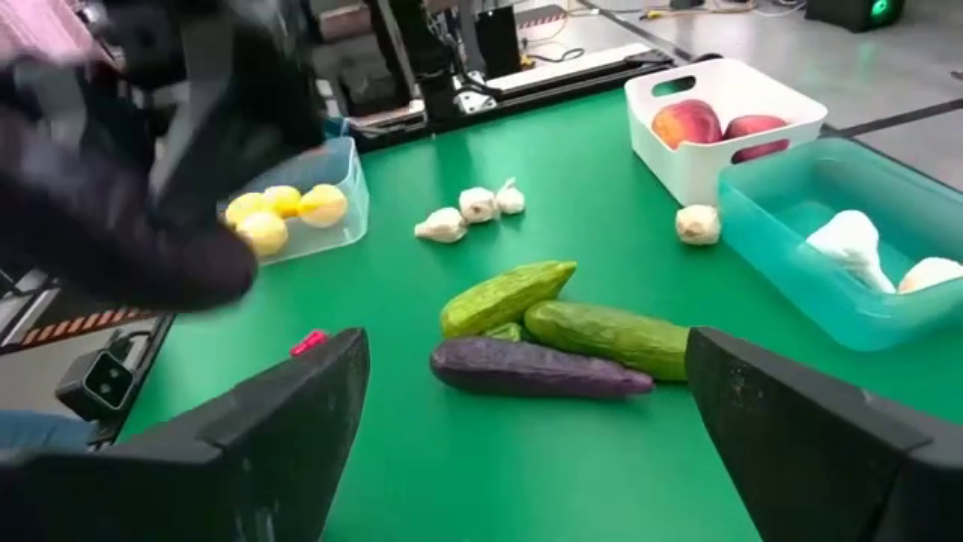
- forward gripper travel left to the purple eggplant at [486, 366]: 231 mm
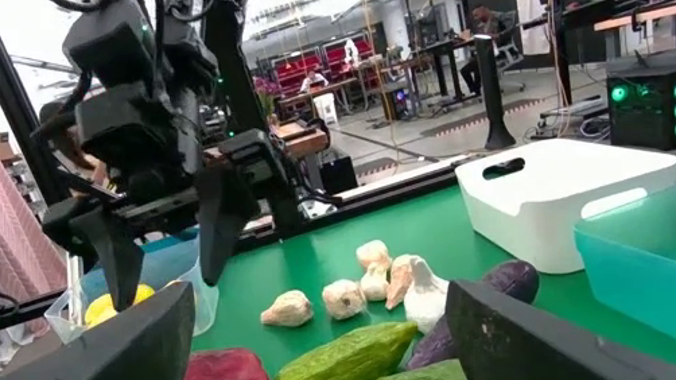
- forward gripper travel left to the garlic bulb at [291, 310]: 339 mm
